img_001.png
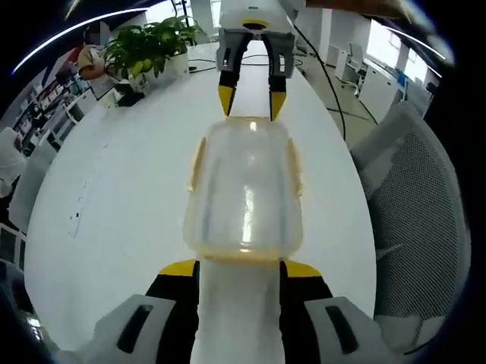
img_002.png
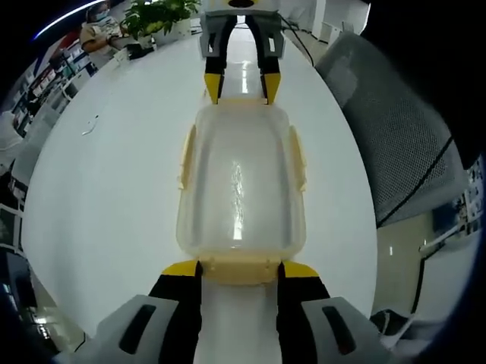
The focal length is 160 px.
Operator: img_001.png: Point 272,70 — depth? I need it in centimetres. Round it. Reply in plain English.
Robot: The camera sees point 272,70 at a depth of 16 cm.
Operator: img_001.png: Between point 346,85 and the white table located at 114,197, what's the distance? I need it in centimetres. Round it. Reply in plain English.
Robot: Straight-line distance, point 346,85 to the white table located at 114,197: 394 cm.
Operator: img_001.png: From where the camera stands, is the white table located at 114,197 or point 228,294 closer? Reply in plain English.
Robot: Between point 228,294 and the white table located at 114,197, the nearer to the camera turns out to be point 228,294.
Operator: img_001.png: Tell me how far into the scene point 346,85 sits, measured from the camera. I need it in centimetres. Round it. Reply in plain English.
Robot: Seen from the camera, point 346,85 lies at a depth of 235 cm.
